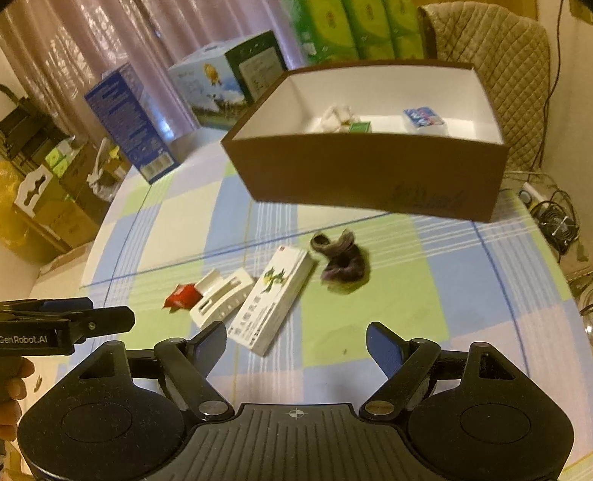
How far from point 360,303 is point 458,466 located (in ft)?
0.915

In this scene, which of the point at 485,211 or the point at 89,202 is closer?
the point at 485,211

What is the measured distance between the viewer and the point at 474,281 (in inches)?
10.76

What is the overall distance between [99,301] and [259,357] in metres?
0.379

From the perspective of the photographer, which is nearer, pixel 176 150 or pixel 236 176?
pixel 236 176

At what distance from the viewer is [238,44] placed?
456 millimetres

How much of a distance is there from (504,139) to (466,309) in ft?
0.631

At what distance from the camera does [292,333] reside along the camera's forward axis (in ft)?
1.017

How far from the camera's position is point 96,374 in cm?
6.2

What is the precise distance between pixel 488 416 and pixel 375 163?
0.988 ft

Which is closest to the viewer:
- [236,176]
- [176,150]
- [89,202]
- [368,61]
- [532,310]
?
[532,310]

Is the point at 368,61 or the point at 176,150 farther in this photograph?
the point at 176,150

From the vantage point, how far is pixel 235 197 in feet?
1.618

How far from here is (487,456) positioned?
0.033 metres

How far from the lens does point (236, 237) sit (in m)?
0.433

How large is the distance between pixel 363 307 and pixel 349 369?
0.072 metres

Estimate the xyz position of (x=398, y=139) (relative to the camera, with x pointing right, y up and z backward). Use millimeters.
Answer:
(107, 108, -272)

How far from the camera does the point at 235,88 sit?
0.510m

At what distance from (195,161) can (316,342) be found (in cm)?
52.1

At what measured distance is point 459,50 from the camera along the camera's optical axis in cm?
50.9

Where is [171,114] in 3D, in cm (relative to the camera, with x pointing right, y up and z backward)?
(-77.3, 79.9, -152.6)

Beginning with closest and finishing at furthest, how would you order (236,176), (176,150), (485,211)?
(485,211)
(236,176)
(176,150)

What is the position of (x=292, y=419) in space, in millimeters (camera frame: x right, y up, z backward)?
(-1, -38, -52)
